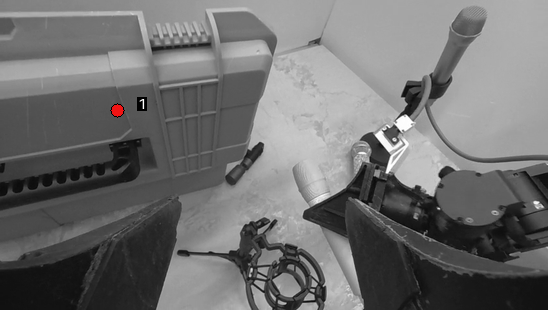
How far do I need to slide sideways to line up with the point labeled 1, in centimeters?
13.2 cm left or so.
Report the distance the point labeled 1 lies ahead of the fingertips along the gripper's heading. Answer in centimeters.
About 11.0 cm, forward only.
